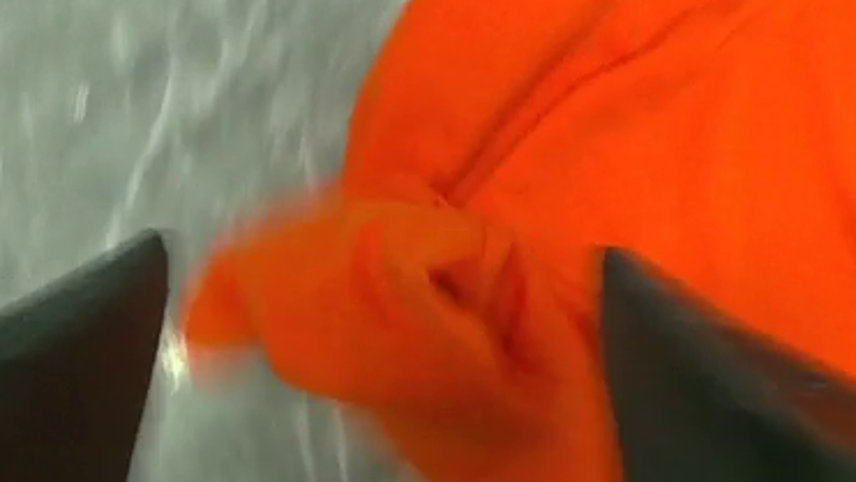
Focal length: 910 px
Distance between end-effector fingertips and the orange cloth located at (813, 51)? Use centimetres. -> 30.4 cm
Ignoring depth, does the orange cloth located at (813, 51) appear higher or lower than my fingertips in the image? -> higher
